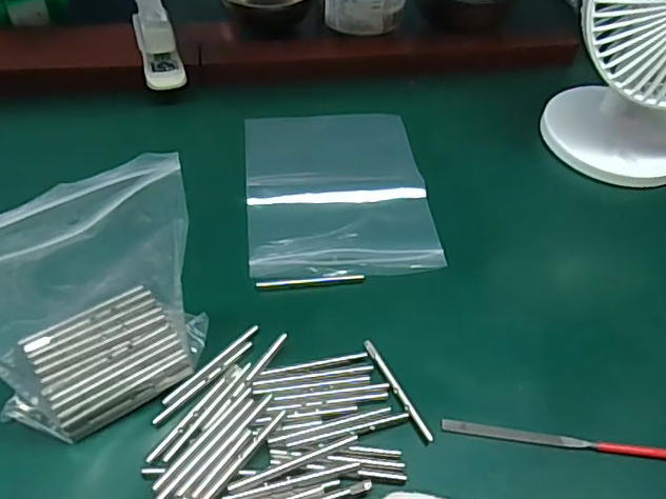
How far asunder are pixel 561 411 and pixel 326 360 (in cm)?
15.6

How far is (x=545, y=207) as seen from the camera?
1.664ft

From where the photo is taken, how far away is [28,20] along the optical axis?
2.033 feet

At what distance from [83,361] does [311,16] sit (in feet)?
1.511

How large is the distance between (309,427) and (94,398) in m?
0.127

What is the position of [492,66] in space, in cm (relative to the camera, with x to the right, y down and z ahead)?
(17.1, -19.6, 64.7)

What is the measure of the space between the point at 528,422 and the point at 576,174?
25.9 centimetres

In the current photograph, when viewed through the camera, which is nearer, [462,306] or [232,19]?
[462,306]

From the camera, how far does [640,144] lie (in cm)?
54.6

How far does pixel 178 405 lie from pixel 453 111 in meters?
0.398

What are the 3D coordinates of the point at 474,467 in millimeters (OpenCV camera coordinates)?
(84, 130, 357)

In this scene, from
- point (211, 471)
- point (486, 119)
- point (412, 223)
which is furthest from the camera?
point (486, 119)

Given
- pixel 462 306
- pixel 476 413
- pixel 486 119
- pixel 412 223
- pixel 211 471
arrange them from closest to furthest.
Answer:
pixel 211 471, pixel 476 413, pixel 462 306, pixel 412 223, pixel 486 119

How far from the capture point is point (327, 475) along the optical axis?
1.125 ft

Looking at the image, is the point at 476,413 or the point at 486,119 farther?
the point at 486,119

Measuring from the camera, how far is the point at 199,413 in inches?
14.40

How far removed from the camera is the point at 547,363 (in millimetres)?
415

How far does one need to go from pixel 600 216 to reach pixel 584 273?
6.6 cm

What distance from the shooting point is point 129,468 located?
345 millimetres

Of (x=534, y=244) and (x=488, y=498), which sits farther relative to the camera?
(x=534, y=244)

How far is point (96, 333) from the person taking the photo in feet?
1.202

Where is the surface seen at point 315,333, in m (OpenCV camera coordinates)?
(-0.012, 0.057, 0.413)

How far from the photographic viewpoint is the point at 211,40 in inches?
25.03
